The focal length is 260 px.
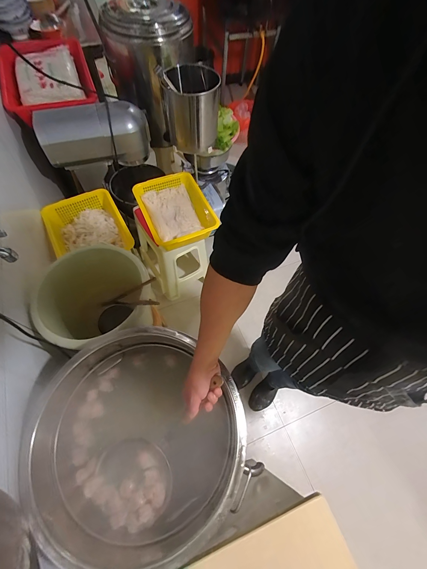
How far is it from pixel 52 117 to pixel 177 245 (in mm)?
730

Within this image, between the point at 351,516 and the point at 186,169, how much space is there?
1.871m

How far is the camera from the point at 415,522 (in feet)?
3.549

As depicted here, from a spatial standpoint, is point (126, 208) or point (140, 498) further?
point (126, 208)

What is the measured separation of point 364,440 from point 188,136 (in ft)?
5.262

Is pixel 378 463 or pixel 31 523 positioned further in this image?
pixel 378 463

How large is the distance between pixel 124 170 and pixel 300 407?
1.594m

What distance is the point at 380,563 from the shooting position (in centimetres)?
101.8

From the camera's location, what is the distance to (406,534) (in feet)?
3.475

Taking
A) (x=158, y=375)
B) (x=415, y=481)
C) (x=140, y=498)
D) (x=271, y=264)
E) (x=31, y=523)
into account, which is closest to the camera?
(x=271, y=264)

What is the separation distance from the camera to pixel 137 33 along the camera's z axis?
1142mm

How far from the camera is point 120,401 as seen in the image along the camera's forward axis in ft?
2.193

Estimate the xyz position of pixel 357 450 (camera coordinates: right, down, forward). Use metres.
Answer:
(0.689, 0.791, 1.218)

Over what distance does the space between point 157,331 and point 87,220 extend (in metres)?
0.740

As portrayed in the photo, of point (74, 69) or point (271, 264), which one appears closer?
point (271, 264)

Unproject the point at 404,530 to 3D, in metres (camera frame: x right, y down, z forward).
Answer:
(0.798, 1.031, 1.068)

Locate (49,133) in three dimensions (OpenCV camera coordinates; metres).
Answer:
(-0.671, -0.620, 1.046)

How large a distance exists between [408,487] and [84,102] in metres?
2.224

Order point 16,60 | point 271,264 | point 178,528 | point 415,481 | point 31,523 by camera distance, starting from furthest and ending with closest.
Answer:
point 415,481
point 16,60
point 178,528
point 31,523
point 271,264

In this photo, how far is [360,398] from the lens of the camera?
49.4 centimetres

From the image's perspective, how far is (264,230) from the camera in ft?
1.006

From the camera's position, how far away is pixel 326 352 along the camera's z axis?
453 mm

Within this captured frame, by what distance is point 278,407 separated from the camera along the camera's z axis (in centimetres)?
125.6
